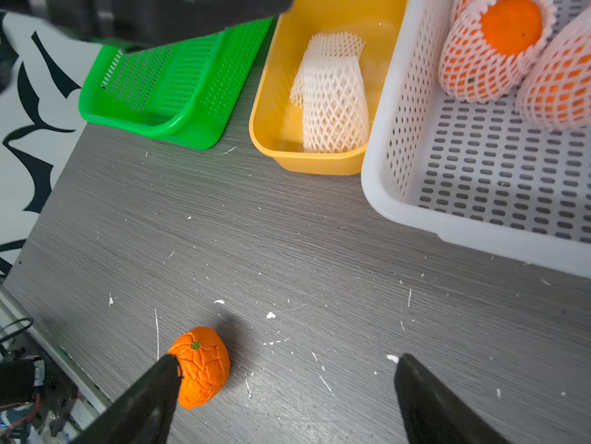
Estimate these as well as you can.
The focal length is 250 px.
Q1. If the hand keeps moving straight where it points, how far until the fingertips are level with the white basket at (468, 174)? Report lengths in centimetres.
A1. I'd say 18.8cm.

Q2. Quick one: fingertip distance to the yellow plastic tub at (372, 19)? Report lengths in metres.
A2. My estimate: 0.415m.

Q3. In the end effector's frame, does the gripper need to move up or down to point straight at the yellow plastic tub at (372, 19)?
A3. Go up.

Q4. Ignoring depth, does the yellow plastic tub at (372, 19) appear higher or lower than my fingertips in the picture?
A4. The yellow plastic tub at (372, 19) is higher in the picture.

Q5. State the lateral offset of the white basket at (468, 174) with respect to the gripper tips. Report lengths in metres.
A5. 0.180m right, more or less.

